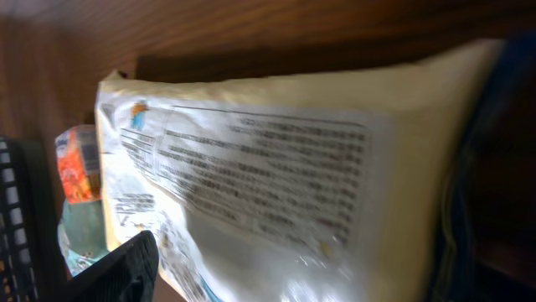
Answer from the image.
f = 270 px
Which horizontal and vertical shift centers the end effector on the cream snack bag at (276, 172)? 3mm to the right and 32mm up
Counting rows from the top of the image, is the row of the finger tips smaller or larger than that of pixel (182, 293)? smaller
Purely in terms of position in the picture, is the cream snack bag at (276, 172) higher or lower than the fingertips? higher
